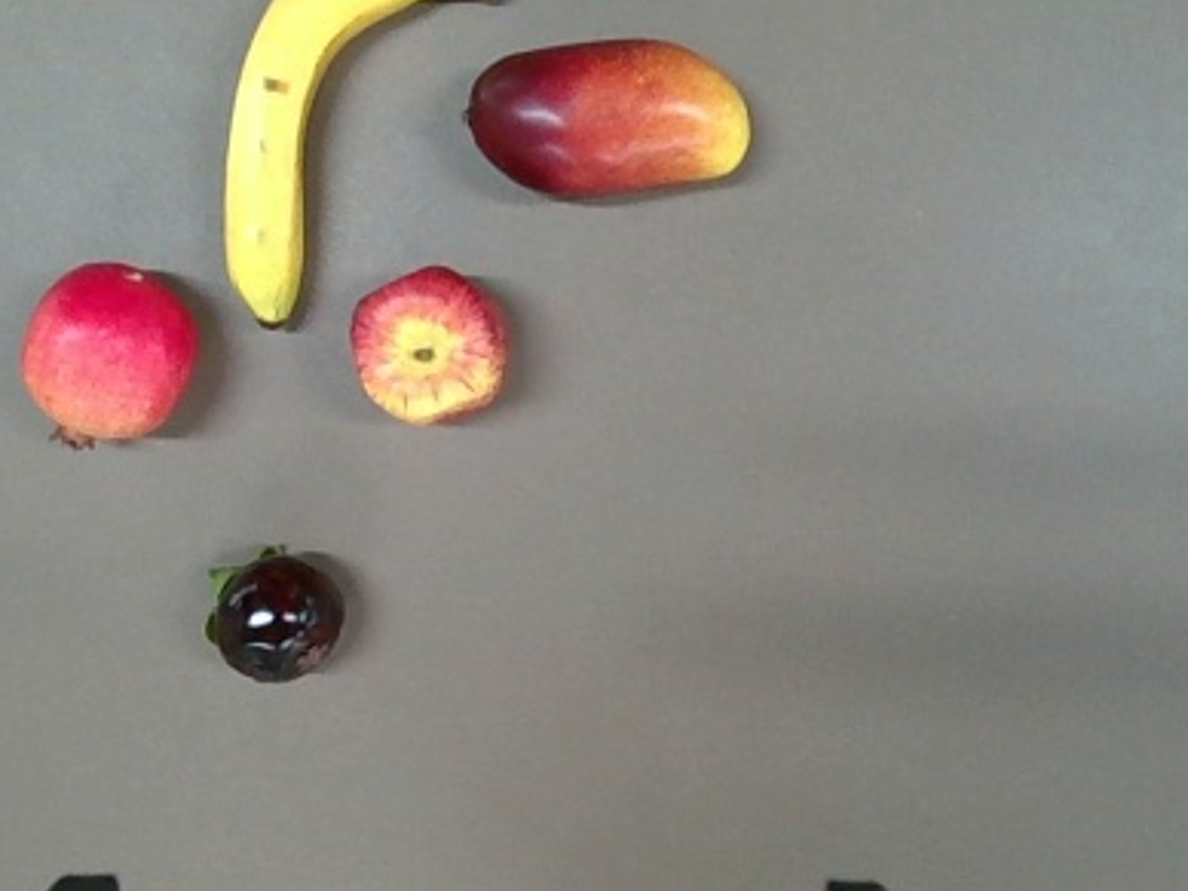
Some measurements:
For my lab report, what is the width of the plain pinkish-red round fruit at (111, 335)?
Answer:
approx. 74 mm
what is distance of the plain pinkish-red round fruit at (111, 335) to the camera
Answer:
approx. 514 mm
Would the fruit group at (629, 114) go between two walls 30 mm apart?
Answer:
no
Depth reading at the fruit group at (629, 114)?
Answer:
approx. 502 mm
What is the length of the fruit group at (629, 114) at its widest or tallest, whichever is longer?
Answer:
approx. 119 mm
